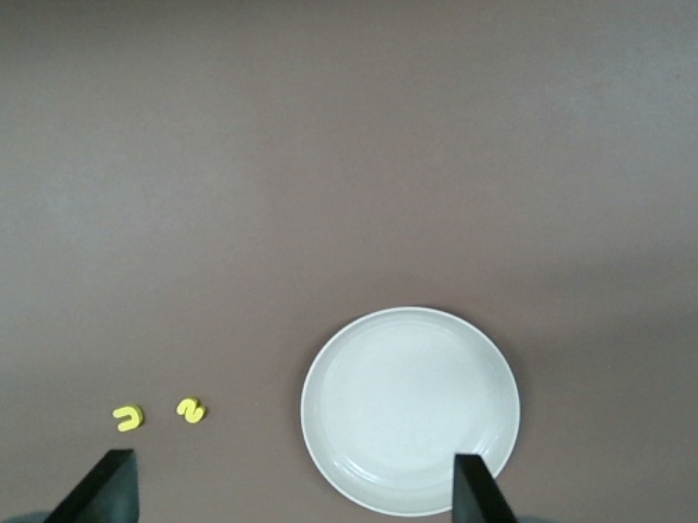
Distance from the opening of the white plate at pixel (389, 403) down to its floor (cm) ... 1.5cm
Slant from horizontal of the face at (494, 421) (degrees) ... 27°
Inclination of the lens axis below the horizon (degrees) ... 84°
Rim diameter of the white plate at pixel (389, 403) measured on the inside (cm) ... 18.7cm
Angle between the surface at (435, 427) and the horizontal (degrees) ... 2°
